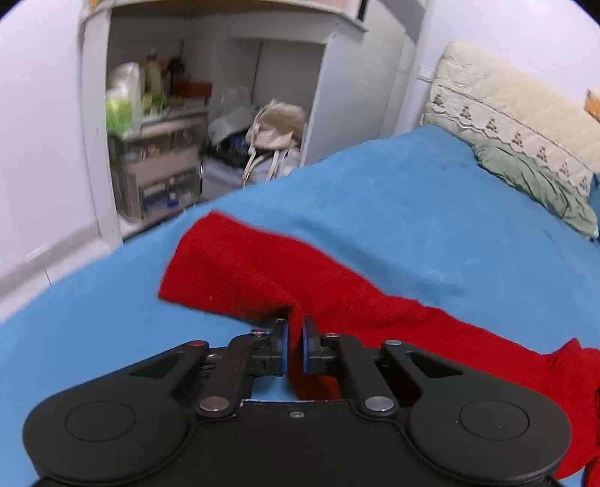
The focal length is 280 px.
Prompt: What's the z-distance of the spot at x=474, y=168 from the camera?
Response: 693 mm

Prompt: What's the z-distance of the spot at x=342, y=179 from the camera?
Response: 336 mm

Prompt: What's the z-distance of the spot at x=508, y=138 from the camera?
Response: 946 mm

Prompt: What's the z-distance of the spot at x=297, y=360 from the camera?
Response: 132 mm

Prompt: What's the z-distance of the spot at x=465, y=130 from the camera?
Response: 1055 mm

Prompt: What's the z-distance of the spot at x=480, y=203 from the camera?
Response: 455 mm

